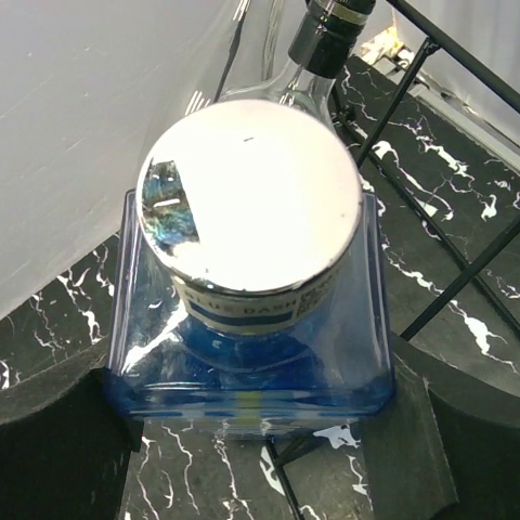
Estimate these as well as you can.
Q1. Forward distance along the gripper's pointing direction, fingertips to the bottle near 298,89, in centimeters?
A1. 14.9 cm

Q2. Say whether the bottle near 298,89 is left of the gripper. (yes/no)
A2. No

